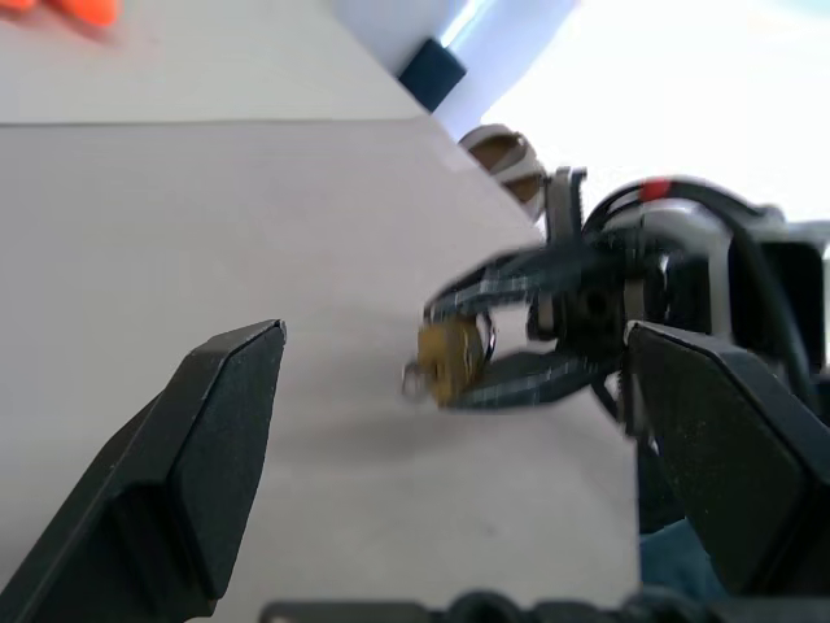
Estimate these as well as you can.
**Before the grasp: does the padlock located at (450,362) fit within a 5.8 cm grip aperture?**
yes

**Quick one: depth of the padlock located at (450,362)? Answer in centimeters. Roughly is fine.**
15 cm

